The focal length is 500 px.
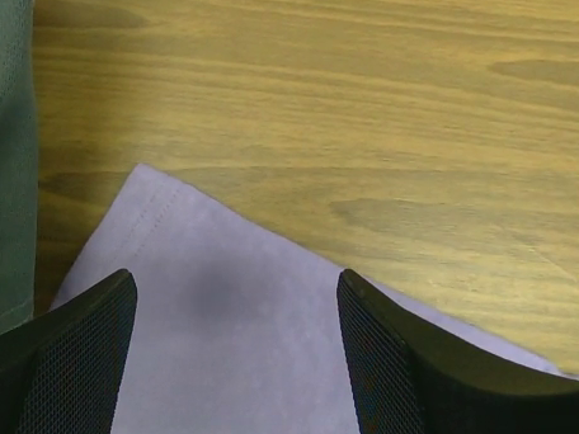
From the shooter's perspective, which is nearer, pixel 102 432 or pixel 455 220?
pixel 102 432

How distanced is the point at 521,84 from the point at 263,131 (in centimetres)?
11.3

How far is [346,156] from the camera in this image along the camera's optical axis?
0.688 ft

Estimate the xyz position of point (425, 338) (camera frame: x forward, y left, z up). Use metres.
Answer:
(0.093, -0.025, -0.022)

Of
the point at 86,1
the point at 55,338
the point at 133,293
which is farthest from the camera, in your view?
the point at 86,1

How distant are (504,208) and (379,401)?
14.2cm

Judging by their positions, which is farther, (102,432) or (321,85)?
(321,85)

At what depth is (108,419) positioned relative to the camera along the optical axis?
0.388 feet

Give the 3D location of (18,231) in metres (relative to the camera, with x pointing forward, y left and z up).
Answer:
(0.143, 0.081, -0.004)

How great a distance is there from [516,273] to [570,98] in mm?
80

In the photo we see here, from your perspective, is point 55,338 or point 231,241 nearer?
point 55,338

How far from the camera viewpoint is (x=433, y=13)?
8.55 inches

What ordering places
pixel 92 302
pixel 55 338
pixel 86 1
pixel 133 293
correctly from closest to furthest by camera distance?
1. pixel 55 338
2. pixel 92 302
3. pixel 133 293
4. pixel 86 1

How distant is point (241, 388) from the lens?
0.20 metres

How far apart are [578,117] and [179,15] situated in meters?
0.18

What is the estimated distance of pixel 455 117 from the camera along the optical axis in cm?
21.6

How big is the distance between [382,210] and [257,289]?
62mm

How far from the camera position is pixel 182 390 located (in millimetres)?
197

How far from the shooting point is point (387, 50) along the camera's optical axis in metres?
0.21

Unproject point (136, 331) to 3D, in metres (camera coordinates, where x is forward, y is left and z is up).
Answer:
(0.197, 0.062, -0.046)

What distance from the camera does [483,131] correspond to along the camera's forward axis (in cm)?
21.6

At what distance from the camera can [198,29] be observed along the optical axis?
20.6 centimetres
